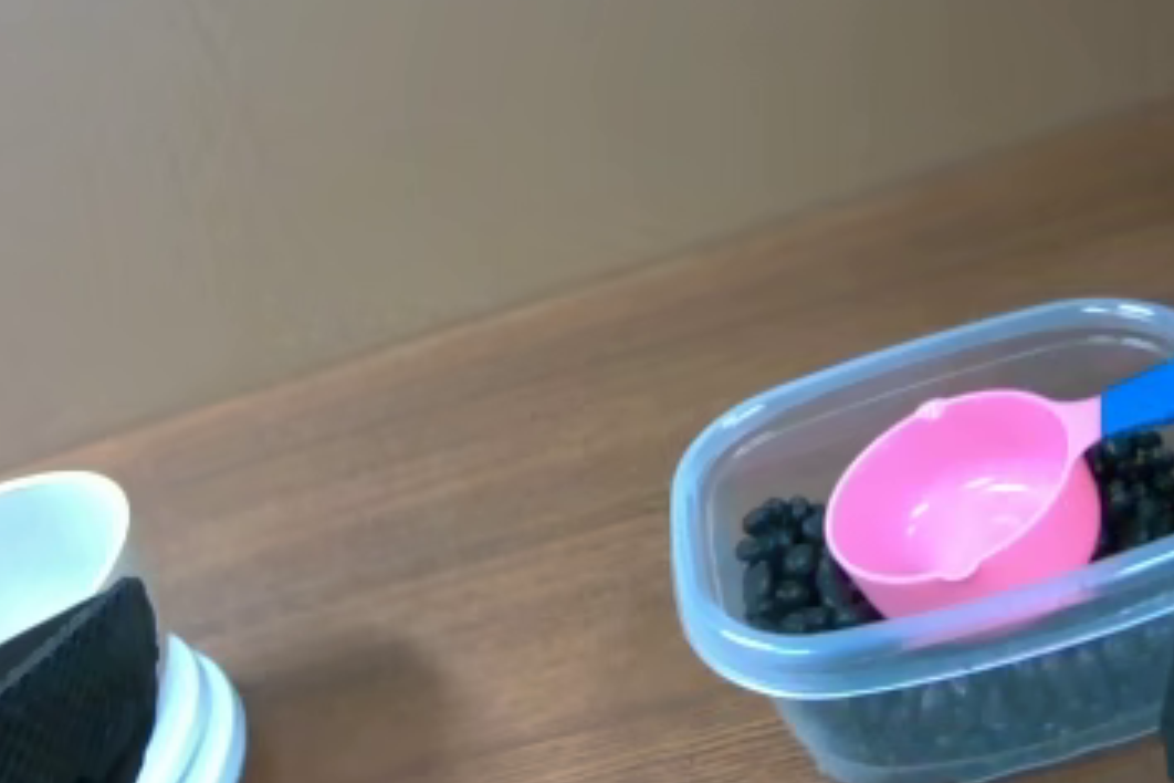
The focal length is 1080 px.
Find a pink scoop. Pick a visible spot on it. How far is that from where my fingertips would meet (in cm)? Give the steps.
Where the fingertips would meet: pixel (676, 651), depth ~ 9.5 cm
Pink scoop: pixel (966, 505), depth ~ 31.0 cm
Forward = object depth - fingertip depth = 31.0 - 9.5 = 21.5 cm
Right of the fingertips ~ 8.3 cm
Down from the fingertips ~ 3.7 cm
Straight-line distance = sqrt(forward**2 + right**2 + down**2) = sqrt(21.5**2 + 8.3**2 + 3.7**2) = 23.3 cm
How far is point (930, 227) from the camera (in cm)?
56.6
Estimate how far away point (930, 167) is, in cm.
62.8
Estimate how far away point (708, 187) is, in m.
0.626
